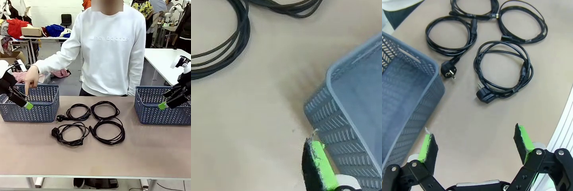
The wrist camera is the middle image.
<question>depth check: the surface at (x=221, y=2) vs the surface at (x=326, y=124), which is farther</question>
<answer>surface at (x=221, y=2)</answer>
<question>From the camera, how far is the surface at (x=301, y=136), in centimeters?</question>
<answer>40.4</answer>
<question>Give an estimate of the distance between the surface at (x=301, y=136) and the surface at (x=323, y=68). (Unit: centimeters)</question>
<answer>10.9</answer>
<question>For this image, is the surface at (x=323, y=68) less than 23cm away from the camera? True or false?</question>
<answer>False</answer>
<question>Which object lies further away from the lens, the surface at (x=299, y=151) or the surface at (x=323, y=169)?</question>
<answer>surface at (x=299, y=151)</answer>
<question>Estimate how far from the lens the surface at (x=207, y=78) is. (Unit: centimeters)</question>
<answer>39.2</answer>
